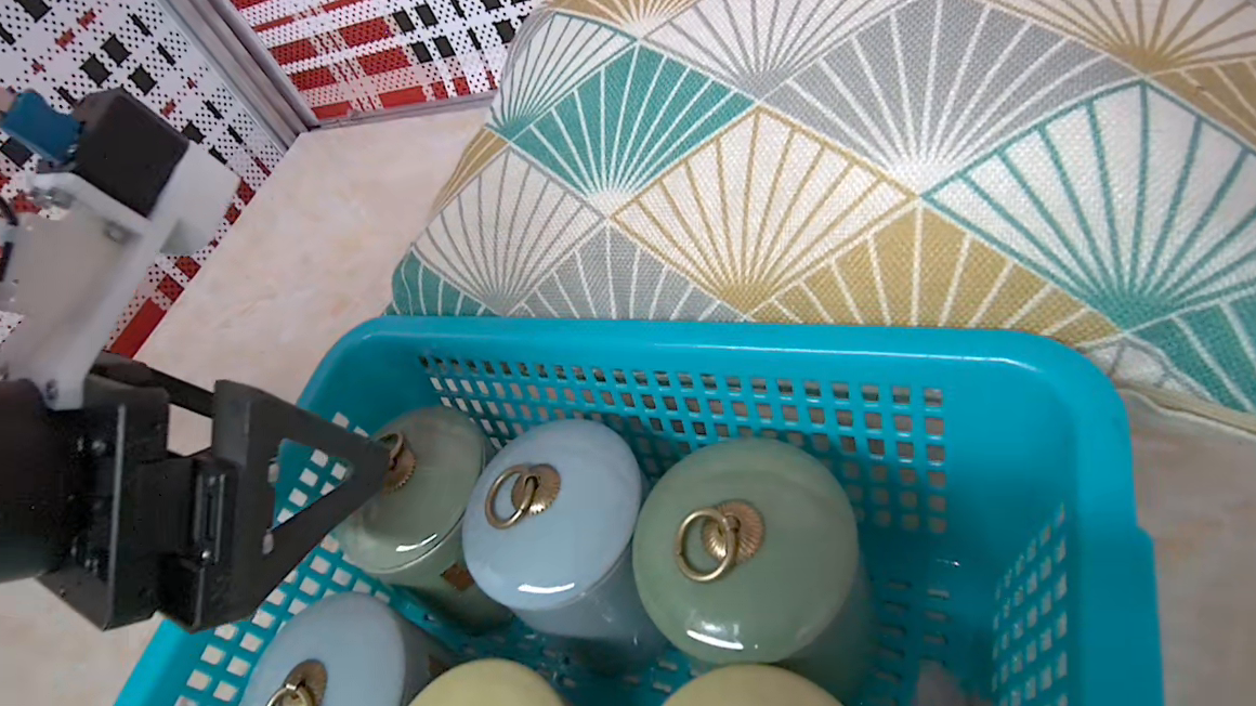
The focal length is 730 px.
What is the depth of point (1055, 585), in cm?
22.2
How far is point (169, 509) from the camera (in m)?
0.226
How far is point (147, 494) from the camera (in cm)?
22.0
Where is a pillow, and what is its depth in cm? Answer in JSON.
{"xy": [920, 70], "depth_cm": 26.4}
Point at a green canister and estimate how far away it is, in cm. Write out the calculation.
Location: (747, 531)
Edges: (637, 525), (869, 585)
Apparent size = √((869 - 637)² + (585 - 525)²) = 240 px
Physical size ≈ 8.2 cm
Distance = focal length · physical size / apparent size = 730 · 8.2 / 240 = 24.9 cm
